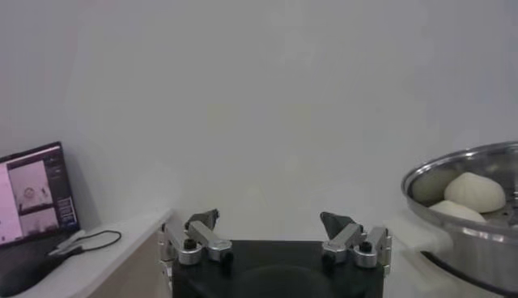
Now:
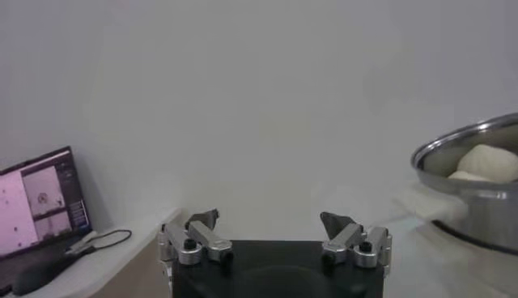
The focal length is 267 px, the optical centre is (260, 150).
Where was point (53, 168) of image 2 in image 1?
[41, 162]
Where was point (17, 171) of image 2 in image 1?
[3, 163]
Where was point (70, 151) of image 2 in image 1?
[60, 147]
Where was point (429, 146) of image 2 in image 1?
[418, 171]
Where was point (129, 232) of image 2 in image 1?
[118, 234]
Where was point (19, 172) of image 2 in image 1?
[5, 164]
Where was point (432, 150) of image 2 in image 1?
[421, 174]
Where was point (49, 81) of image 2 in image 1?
[41, 73]
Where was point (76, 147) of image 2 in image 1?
[66, 143]
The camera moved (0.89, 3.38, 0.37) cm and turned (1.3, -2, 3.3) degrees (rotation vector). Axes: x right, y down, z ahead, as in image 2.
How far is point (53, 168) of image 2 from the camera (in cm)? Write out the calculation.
Same point in image 1: (41, 162)
Lens distortion: small
With the camera's turn undone = (41, 162) rotated by (-1.3, 2, -3.3) degrees = (57, 180)
Disparity in y = 180 - 168 = 12 px
Pixels from centre = 180 - 150 = 30 px
Depth = (focal length · move down - pixels from centre · move ahead) / disparity = (267 · 3.38 - 30 · 0.37) / 12 = (902.46 - 11.1) / 12 = 891.36 / 12 = 74.3 cm
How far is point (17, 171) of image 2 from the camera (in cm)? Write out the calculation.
Same point in image 1: (3, 163)
Lens distortion: small
With the camera's turn undone = (3, 163) rotated by (-1.3, 2, -3.3) degrees = (21, 183)
Disparity in y = 183 - 171 = 12 px
Pixels from centre = 183 - 150 = 33 px
Depth = (focal length · move down - pixels from centre · move ahead) / disparity = (267 · 3.38 - 33 · 0.37) / 12 = (902.46 - 12.21) / 12 = 890.25 / 12 = 74.2 cm
